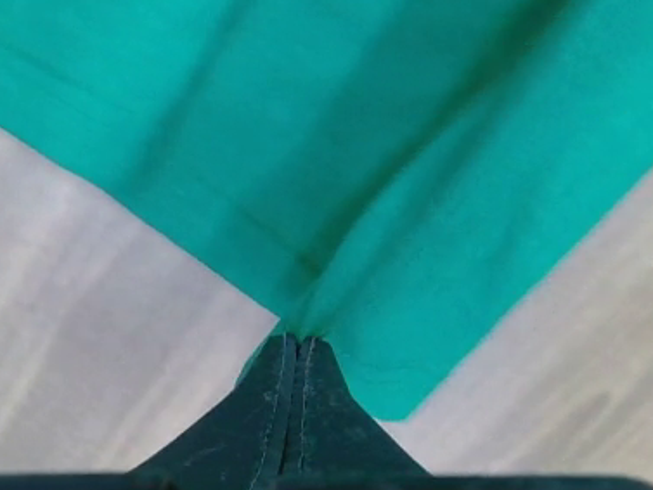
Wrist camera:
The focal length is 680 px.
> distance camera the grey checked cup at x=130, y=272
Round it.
not in this picture
